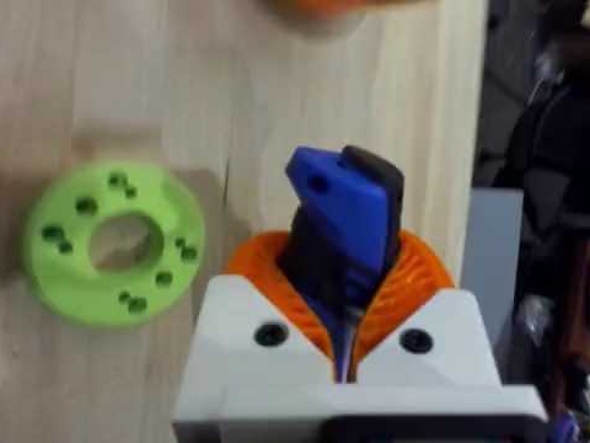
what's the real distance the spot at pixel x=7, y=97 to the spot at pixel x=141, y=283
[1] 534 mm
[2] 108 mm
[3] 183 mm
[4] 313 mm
[2] 108 mm
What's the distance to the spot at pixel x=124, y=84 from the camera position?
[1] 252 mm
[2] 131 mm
[1] 252 mm
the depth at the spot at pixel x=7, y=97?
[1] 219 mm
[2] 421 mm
[1] 219 mm
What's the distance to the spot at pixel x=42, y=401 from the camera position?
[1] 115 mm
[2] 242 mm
[2] 242 mm
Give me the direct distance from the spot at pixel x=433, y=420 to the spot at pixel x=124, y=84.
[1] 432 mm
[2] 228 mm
[2] 228 mm
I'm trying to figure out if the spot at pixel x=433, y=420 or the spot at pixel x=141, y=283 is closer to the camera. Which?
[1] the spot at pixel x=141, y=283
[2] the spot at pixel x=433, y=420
[2] the spot at pixel x=433, y=420
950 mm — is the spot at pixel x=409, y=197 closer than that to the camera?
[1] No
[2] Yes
[2] Yes
